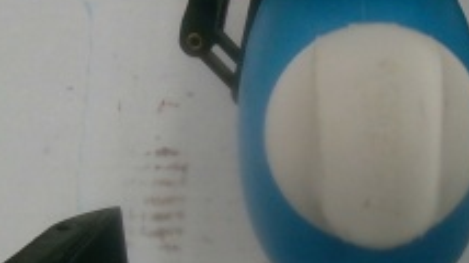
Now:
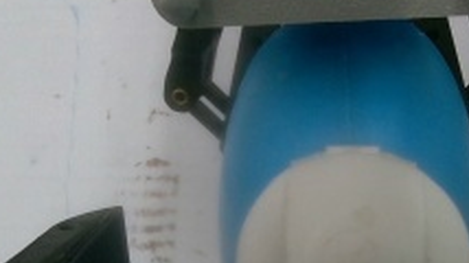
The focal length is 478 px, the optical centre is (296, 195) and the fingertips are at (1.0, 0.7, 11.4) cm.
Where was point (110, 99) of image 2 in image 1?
[121, 91]
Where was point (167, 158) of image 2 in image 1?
[176, 148]
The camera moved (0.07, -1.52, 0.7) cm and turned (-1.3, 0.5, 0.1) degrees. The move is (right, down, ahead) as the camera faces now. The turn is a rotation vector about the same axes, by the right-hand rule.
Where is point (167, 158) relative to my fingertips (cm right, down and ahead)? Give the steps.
In image 1: (176, 148)
Lens distortion: small
Without the rotation = (176, 148) rotated by (1.3, -0.5, -0.1) degrees = (171, 137)
Shift in y = 137 - 158 = -21 px
Pixels from centre = 137 - 195 = -58 px
Depth = (focal length * move down - pixels from centre * move ahead) / shift = (478 * (-1.52) - (-58) * 0.7) / (-21) = (-726.56 - (-40.6)) / (-21) = -685.96 / (-21) = 32.7 cm
Right of the camera = (x - centre x) * depth / focal length = (167 - 296) * 32.7 / 478 = -8.8 cm
Down from the camera = (y - centre y) * depth / focal length = (158 - 195) * 32.7 / 478 = -2.5 cm
Offset = (right, down, depth) - fingertips = (-8.8, -2.5, 32.7) - (1.0, 0.7, 11.4) = (-9.8, -3.2, 21.3) cm
Would the fingertips close on that exact spot? no
